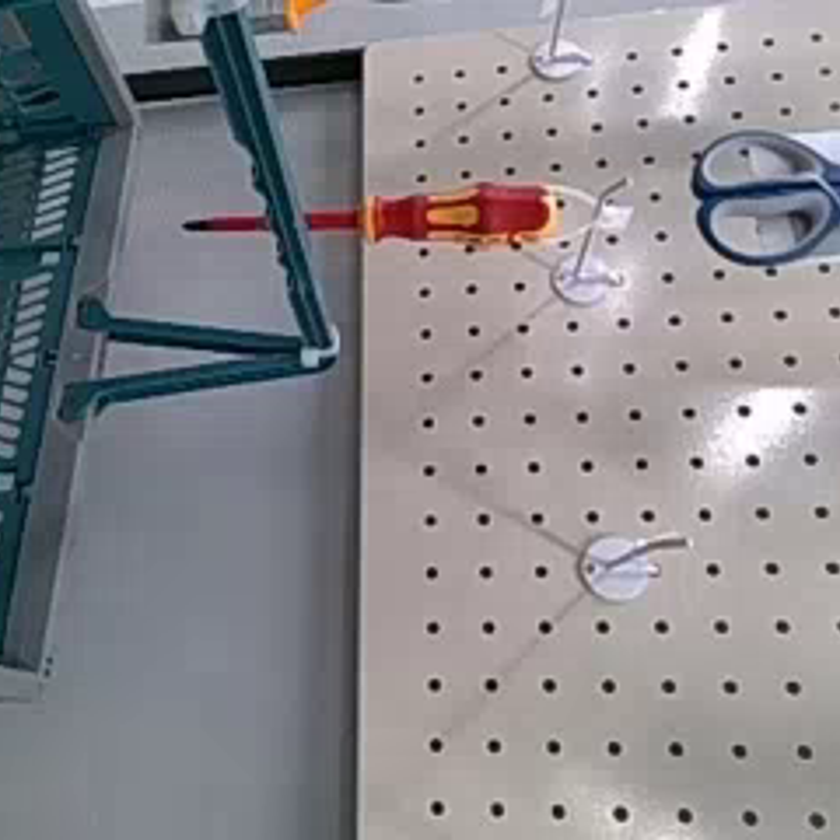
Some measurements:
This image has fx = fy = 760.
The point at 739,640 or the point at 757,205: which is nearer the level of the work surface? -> the point at 739,640
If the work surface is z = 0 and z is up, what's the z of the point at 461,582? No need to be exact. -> 3 cm
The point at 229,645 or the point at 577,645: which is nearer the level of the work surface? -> the point at 229,645
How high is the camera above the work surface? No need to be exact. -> 45 cm
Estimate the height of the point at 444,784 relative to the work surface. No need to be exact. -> 3 cm
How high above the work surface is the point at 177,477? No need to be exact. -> 0 cm
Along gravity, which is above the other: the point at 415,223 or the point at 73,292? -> the point at 73,292
